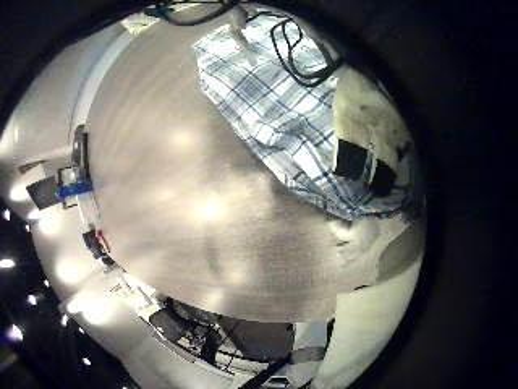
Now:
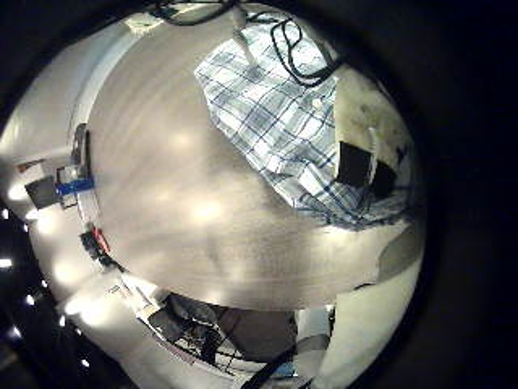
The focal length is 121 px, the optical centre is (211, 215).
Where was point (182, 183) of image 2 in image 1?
[176, 187]
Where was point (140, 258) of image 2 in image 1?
[139, 259]
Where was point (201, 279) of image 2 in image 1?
[199, 283]
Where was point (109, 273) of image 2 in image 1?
[111, 271]
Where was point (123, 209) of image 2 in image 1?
[121, 211]
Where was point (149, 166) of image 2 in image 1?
[144, 168]
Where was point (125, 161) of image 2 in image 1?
[121, 162]
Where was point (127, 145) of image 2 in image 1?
[122, 146]
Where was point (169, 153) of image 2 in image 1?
[163, 154]
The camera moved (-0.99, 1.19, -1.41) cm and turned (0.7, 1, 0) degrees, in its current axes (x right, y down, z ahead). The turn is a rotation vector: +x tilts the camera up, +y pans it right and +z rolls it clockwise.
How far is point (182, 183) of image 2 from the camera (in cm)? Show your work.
Match in image 1: (176, 187)
Lens distortion: small
Corrected for the turn = (176, 187) rotated by (-0.7, -1, 0) degrees = (174, 188)
Disparity in x = 174 - 182 = -8 px, too small to triangulate
Depth by eye ≈ 21.8 cm
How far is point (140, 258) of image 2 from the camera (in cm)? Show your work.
Match in image 1: (139, 259)
Lens distortion: too large to triangulate
Depth by eye ≈ 43.2 cm
